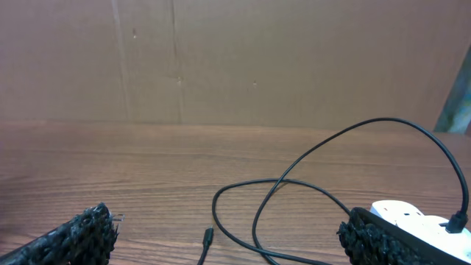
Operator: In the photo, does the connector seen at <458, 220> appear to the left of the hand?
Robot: No
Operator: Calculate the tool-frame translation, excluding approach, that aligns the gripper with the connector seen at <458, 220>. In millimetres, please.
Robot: right: 238; down: 119
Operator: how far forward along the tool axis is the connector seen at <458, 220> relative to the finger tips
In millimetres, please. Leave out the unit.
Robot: 120
